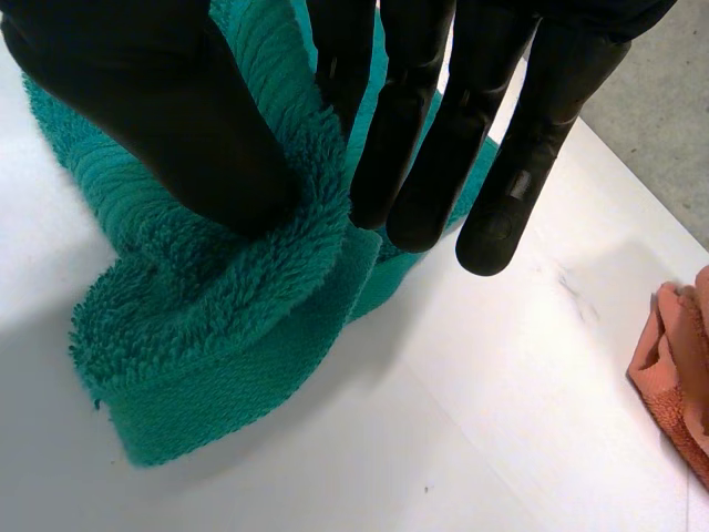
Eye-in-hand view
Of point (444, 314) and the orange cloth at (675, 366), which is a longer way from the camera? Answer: orange cloth at (675, 366)
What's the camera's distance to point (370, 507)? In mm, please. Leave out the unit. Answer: 137
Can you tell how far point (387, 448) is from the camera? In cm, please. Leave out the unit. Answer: 15.1
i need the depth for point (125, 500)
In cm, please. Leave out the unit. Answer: 10.6
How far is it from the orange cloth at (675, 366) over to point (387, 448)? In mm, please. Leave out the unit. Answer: 209
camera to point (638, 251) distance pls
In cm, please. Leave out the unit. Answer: 39.7
